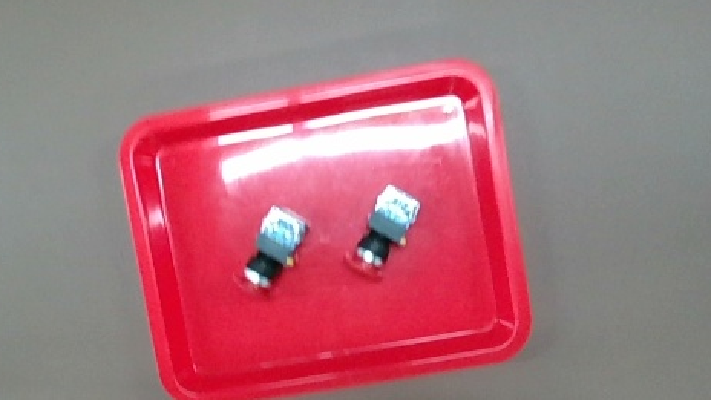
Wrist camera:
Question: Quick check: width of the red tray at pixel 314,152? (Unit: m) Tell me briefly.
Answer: Something like 0.327 meters.

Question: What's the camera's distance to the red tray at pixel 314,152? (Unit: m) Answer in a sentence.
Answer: The red tray at pixel 314,152 sits about 0.537 meters away.

